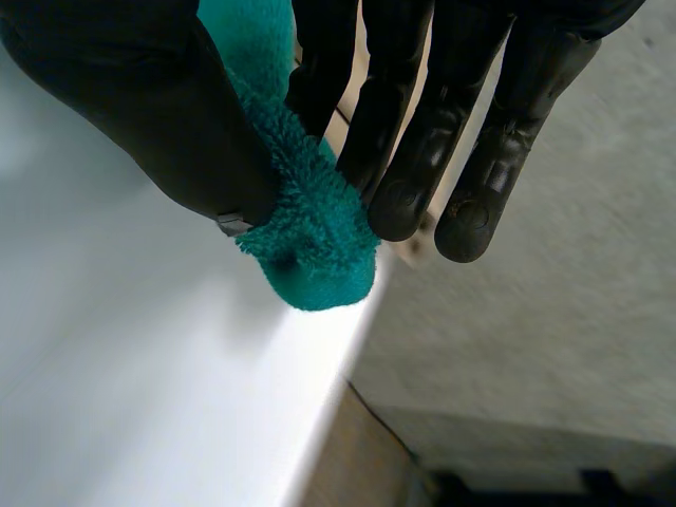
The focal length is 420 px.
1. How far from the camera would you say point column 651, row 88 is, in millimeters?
Approximately 561mm
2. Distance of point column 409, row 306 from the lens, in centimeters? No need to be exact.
Approximately 99cm
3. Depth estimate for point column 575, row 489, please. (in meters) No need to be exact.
Approximately 1.20m
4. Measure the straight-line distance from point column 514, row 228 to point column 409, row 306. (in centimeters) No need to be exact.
Approximately 33cm
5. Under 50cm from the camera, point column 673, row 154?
No
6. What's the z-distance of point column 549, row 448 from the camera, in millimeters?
Approximately 1125mm
